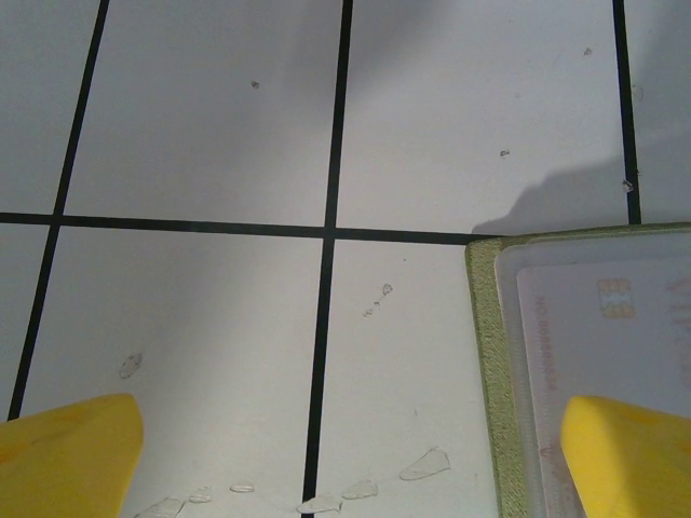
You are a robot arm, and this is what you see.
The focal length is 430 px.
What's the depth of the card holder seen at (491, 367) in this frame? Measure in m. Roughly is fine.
That's 0.13 metres.
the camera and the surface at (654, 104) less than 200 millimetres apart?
yes
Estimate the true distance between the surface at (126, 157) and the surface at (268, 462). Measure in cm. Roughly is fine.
They're about 12 centimetres apart.
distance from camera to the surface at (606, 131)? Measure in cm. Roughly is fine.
Roughly 15 centimetres.
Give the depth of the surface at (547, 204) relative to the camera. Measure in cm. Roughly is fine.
14 centimetres from the camera.
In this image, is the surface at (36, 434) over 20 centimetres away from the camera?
no
